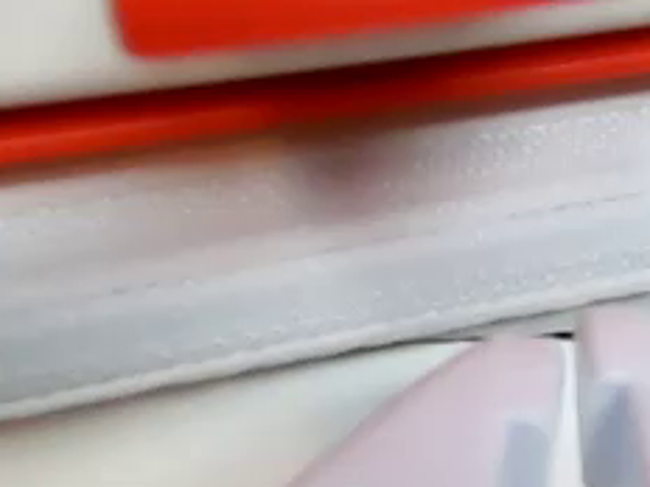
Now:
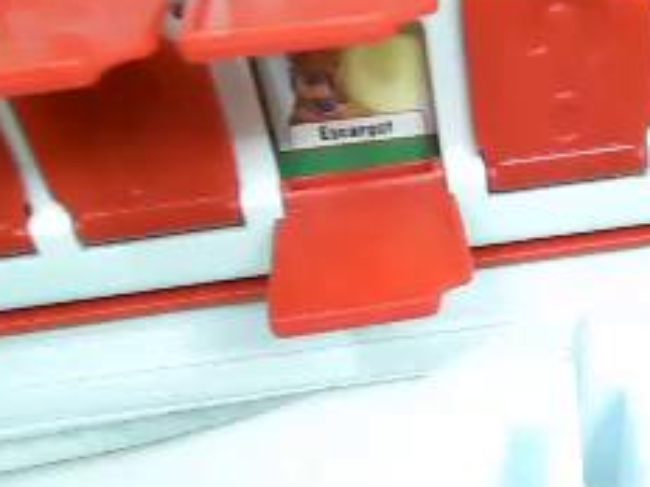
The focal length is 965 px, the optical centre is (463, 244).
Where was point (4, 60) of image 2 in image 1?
out of view
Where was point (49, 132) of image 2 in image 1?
out of view
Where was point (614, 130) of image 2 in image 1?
out of view
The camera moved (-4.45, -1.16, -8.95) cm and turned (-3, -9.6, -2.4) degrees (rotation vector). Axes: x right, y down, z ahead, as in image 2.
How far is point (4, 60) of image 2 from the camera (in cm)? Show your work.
Match in image 1: out of view, so can't triangulate
Depth ≈ 10.4 cm
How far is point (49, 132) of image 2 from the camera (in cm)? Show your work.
Match in image 1: out of view, so can't triangulate
Depth ≈ 14.0 cm
